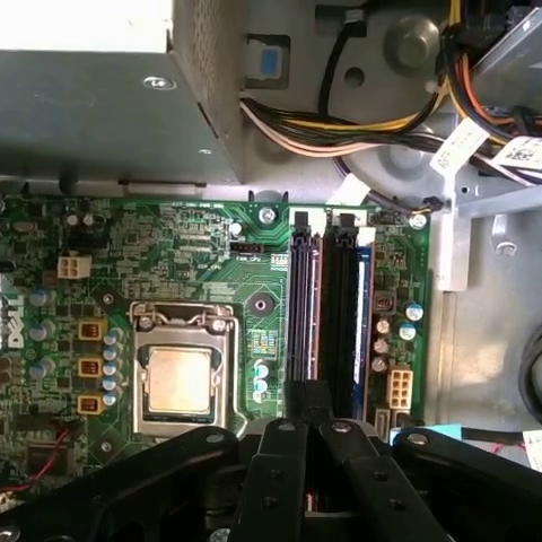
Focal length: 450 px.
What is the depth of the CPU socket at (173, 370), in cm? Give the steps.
Actual size: about 4.9 cm
Edges: (133, 370), (234, 370)
Size in the image = 234 - 133 = 101 px
Distance = focal length * actual size / size in the image = 450 * 4.9 / 101 = 21.8 cm
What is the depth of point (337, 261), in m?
0.202
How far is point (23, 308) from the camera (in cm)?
22.0
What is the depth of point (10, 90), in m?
0.093
